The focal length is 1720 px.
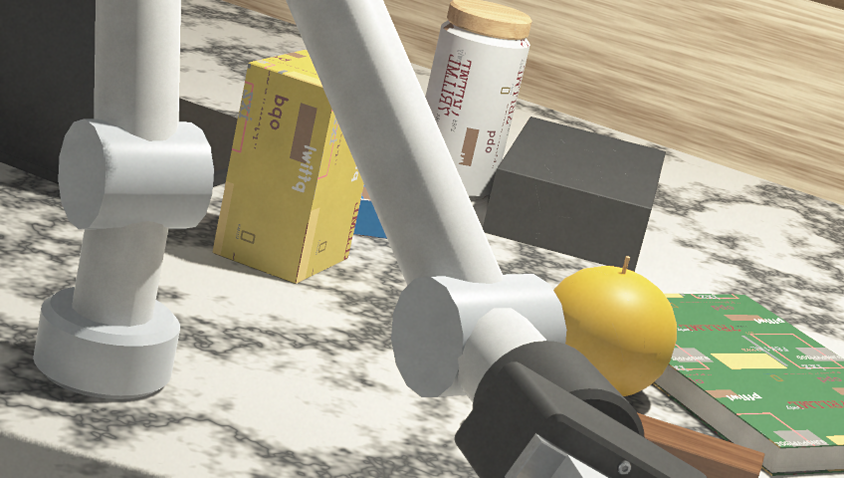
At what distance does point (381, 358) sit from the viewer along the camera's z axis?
3.220 feet

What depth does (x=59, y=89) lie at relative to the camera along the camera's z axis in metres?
1.120

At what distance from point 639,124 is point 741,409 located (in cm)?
69.0

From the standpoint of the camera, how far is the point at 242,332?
0.974m

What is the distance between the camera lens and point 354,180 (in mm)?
1098

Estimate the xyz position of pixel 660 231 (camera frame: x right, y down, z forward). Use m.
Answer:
(0.187, -0.006, 1.352)

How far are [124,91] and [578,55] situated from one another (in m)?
0.880

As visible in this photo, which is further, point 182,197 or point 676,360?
point 676,360

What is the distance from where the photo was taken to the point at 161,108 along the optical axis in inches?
32.86

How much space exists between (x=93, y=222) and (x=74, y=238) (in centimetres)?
24.0

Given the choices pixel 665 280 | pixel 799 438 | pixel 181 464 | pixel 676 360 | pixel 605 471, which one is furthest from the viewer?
pixel 665 280

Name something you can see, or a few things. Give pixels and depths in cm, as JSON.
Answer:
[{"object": "jar", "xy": [478, 86], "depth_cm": 128.1}]

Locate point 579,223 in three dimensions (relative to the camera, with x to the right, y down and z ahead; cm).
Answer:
(11.3, -1.1, 123.3)

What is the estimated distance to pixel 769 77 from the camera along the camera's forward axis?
157.1 centimetres

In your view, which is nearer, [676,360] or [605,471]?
[605,471]

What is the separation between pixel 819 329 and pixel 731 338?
142 mm

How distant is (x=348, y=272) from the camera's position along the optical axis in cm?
110.7

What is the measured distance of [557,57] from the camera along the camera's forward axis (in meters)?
1.661
